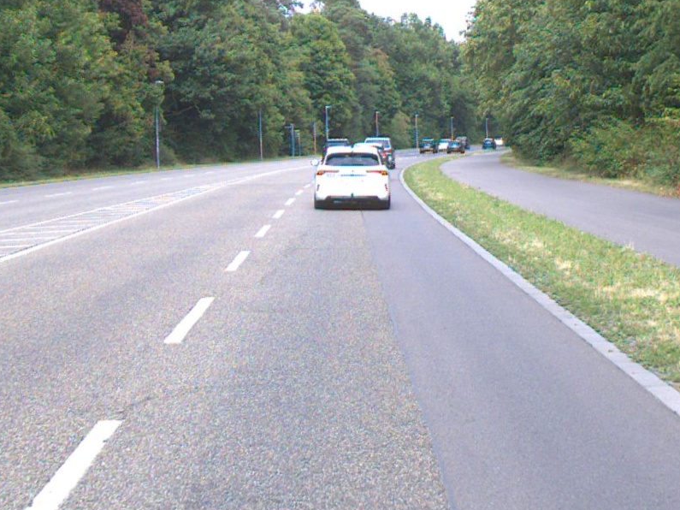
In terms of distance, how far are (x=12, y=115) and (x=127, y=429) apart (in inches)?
2372

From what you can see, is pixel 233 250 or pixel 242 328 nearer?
pixel 242 328

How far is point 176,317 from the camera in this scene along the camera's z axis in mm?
12059

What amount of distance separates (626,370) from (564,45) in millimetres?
42862

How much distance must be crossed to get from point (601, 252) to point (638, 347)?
24.3 ft

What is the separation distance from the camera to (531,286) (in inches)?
583

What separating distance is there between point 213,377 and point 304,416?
4.60 ft

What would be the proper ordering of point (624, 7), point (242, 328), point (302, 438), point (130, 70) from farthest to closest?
point (130, 70)
point (624, 7)
point (242, 328)
point (302, 438)

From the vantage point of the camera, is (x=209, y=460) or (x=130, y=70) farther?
(x=130, y=70)

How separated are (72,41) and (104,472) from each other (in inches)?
2567

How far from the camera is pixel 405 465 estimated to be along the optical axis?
6666 mm

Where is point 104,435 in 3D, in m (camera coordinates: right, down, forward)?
(-1.22, 0.89, 7.32)

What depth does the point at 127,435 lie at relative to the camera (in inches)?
287

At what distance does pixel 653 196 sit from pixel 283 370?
77.9 ft

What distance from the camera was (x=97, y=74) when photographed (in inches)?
2739

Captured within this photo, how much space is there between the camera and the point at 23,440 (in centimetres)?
727

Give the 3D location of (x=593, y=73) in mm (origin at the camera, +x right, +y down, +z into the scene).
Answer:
(8670, -5924, 46807)

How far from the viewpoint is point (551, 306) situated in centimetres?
1315

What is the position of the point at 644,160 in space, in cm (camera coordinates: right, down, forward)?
(923, -272, 4158)

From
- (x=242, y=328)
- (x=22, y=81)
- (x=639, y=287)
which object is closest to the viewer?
(x=242, y=328)

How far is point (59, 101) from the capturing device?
6810 cm

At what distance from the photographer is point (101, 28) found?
76.0 metres

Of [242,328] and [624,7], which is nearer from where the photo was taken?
[242,328]
